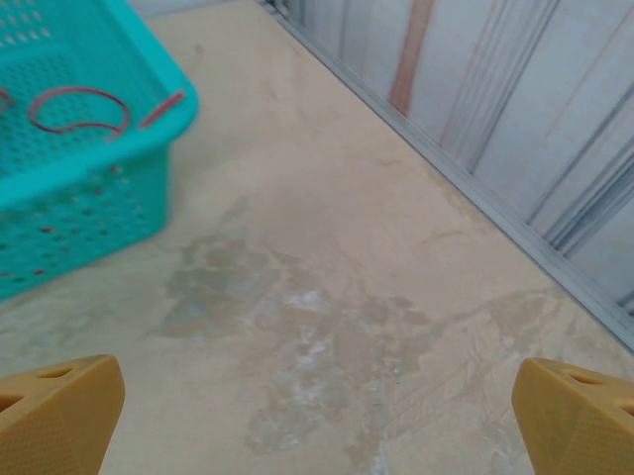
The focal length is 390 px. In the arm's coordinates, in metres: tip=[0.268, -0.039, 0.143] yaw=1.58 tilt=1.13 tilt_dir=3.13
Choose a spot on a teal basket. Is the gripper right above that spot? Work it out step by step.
Teal basket: pixel (84, 195)
Spot straight below the gripper: (311, 460)
Offset right in the picture ≈ -0.114 m
Offset up in the picture ≈ 0.102 m
Picture right, in the arm's axes = (cos(yaw), sin(yaw)) = (cos(1.58), sin(1.58)) = (-0.009, 1.000)
Picture up, in the arm's axes = (-sin(yaw), cos(yaw)) = (-1.000, -0.009)
Move = offset right × picture right + offset up × picture up = -0.114 × (-0.009, 1.000) + 0.102 × (-1.000, -0.009) = (-0.101, -0.115) m
Target = tip + move = (0.268, -0.039) + (-0.101, -0.115) = (0.167, -0.154) m
Distance to move = √((-0.101)² + (-0.115)²) = 0.153 m
Lined up (within 0.02 m)? 0.153 ≥ 0.02, so no
